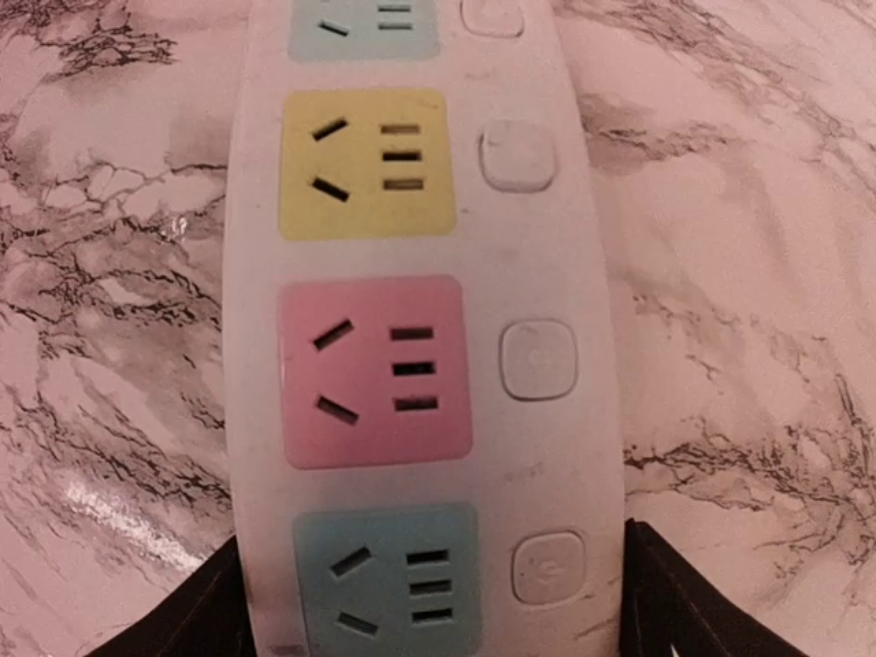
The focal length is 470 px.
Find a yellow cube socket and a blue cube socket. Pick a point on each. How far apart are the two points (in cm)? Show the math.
Yellow cube socket: pixel (366, 171), depth ≈ 8.8 cm
Blue cube socket: pixel (388, 578), depth ≈ 7.8 cm
Offset in the image plane ≈ 7.7 cm
Depth offset = 8.8 - 7.8 = 1.0 cm
Straight-line distance = sqrt(offset in the image plane^2 + depth offset^2) = sqrt(7.7^2 + 1.0^2) = 7.8 cm
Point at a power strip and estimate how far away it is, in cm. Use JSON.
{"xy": [424, 444], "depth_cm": 8.3}
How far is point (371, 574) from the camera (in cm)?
7.8
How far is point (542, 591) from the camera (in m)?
0.08
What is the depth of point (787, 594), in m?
0.11
